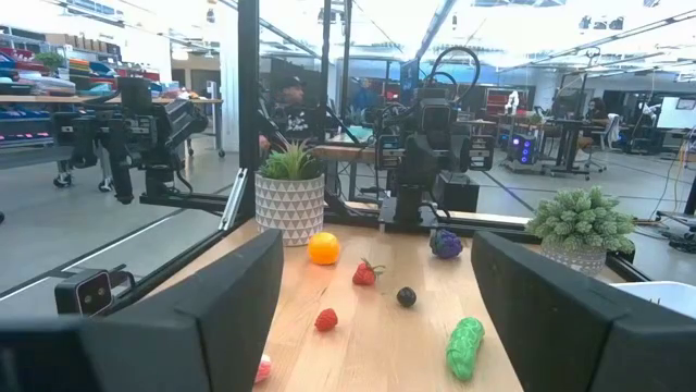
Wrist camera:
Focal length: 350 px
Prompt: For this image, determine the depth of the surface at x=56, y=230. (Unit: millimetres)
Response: 2755 mm or so.

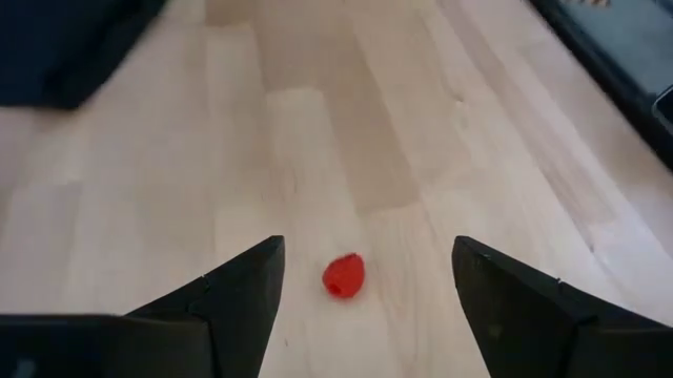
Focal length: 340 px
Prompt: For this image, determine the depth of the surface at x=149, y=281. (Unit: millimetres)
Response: 208 mm or so.

